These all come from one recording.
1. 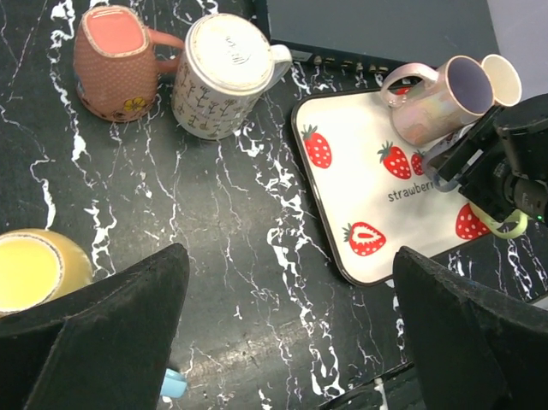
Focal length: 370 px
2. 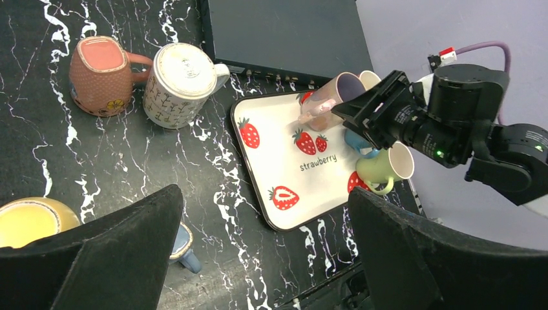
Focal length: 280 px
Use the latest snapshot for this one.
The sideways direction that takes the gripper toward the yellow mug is left.
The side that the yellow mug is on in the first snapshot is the left.
